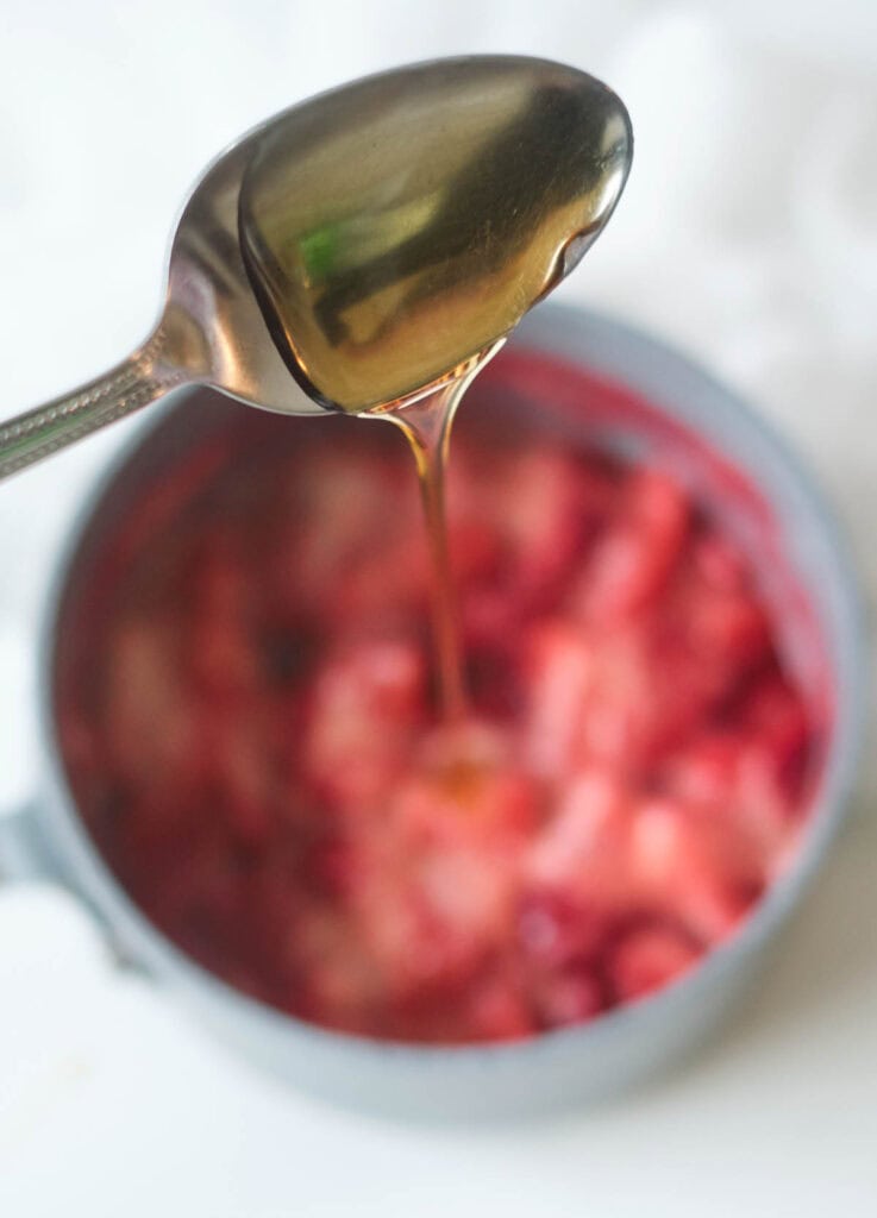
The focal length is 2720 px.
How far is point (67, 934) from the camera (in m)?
0.437
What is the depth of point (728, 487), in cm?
42.8
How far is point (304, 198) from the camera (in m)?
0.347
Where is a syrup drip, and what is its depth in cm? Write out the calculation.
Position in the image: (430, 473)
Endpoints: (437, 387), (452, 722)
Span in pixels = sqrt((452 - 437)^2 + (722 - 387)^2) = 335 px
Physical span: about 4.7 cm
Depth = focal length * physical span / span in pixels = 2720 * 4.7 / 335 = 38.2 cm
